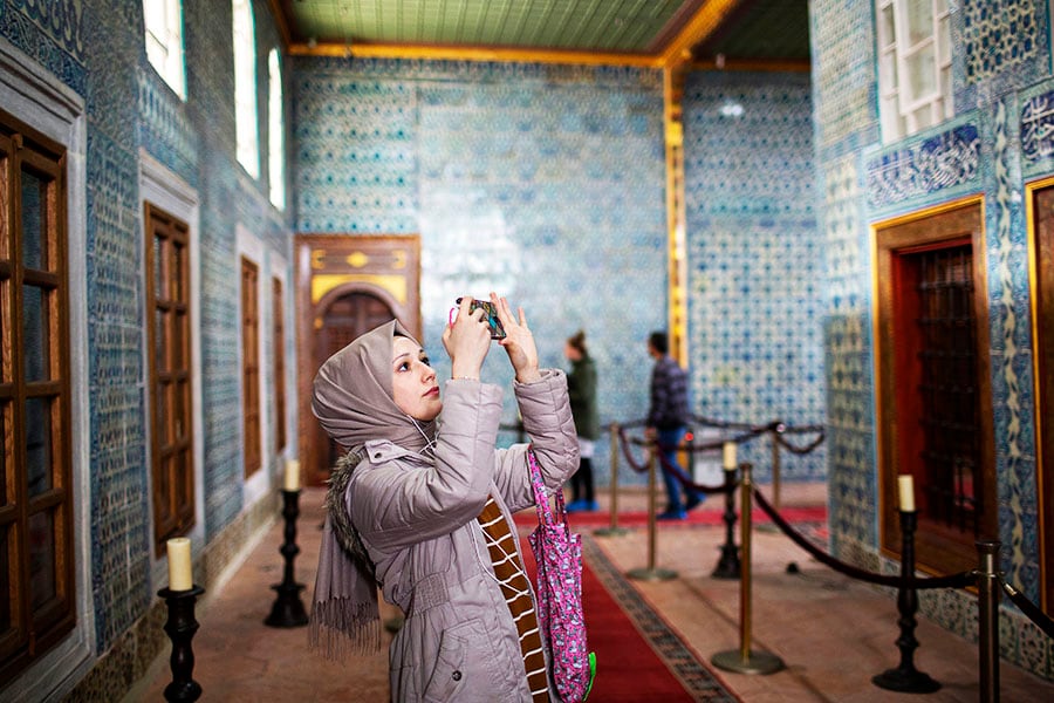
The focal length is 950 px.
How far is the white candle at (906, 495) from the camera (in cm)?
422.3
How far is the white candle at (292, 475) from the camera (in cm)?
541.4
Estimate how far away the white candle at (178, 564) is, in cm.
266.4
